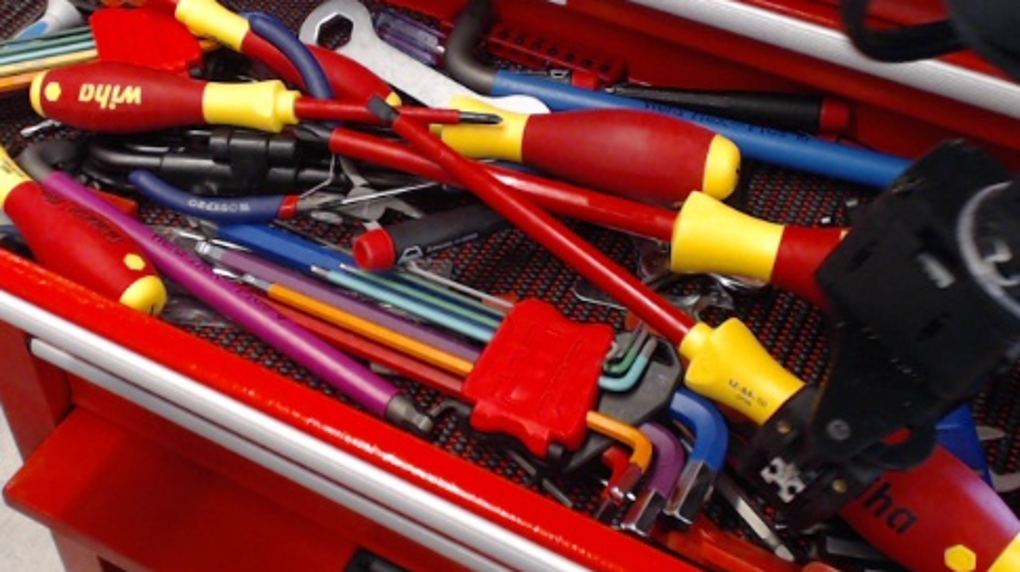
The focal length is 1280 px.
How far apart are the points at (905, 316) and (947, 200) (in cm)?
3.6
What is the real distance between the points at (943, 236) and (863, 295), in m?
0.034
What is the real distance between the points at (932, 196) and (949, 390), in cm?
5.6
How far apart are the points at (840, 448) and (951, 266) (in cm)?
5.1
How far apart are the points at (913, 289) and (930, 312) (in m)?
0.007
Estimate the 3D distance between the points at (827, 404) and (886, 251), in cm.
4.1
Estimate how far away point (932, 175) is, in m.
0.306
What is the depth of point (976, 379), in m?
0.330
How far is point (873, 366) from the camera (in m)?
0.325
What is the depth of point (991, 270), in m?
0.291
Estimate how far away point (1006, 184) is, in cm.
30.7
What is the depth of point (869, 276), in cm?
32.6
